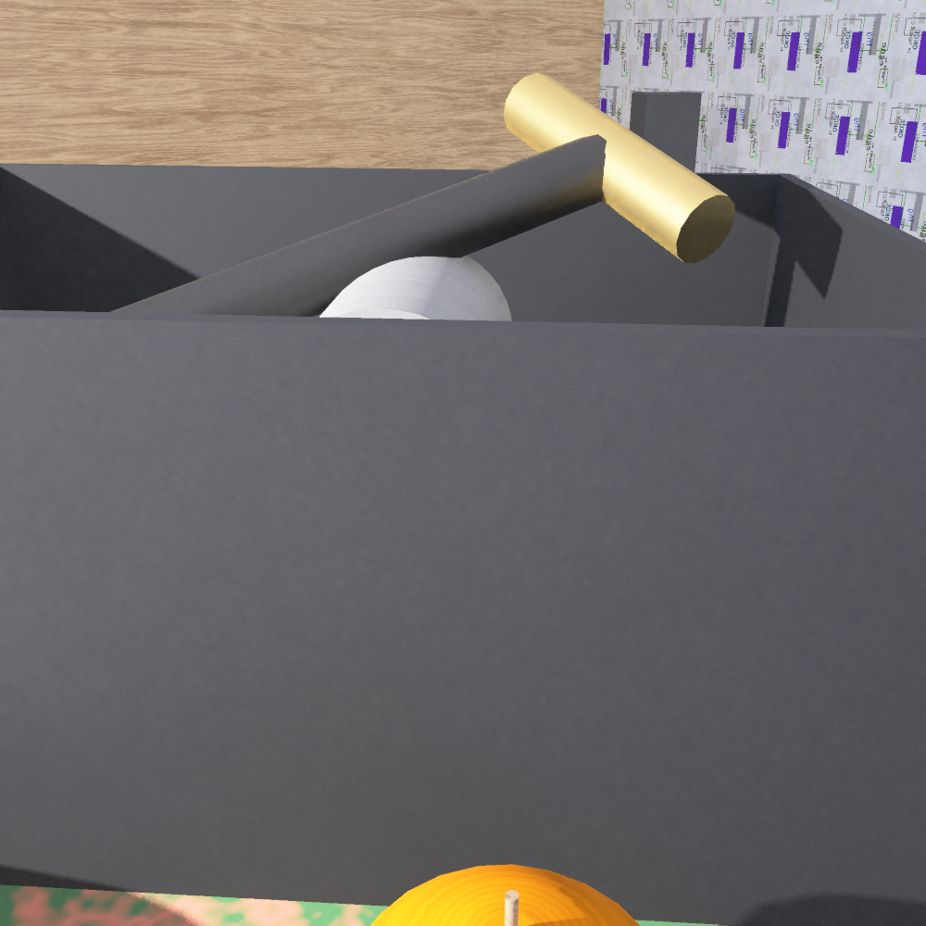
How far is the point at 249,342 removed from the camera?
226 millimetres

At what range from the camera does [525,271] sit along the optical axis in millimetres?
510

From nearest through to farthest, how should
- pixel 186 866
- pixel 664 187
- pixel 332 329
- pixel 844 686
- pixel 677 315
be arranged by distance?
1. pixel 332 329
2. pixel 844 686
3. pixel 186 866
4. pixel 664 187
5. pixel 677 315

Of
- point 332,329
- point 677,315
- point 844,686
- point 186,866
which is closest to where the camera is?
point 332,329

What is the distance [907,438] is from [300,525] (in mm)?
141

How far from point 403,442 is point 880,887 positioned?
180 millimetres

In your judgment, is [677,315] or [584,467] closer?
[584,467]

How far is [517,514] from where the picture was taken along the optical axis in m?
0.24

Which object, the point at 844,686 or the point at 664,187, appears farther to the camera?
the point at 664,187

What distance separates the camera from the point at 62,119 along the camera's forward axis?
134.14 inches

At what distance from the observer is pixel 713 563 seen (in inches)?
9.43

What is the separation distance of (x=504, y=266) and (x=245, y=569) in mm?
299

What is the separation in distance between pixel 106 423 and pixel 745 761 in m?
0.18

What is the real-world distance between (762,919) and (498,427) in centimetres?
16.3

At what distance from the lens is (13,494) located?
0.802 ft

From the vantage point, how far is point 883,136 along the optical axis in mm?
3287

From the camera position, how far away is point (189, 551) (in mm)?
247

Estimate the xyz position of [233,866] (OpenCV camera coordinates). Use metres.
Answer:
(-0.065, 0.114, 0.286)

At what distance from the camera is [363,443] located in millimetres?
233

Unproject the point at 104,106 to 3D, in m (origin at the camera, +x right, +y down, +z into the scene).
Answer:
(-1.231, -1.222, 3.459)

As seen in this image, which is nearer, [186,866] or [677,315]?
[186,866]

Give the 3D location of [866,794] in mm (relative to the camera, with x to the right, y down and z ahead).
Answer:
(105, 86, 262)

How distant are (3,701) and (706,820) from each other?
190 mm
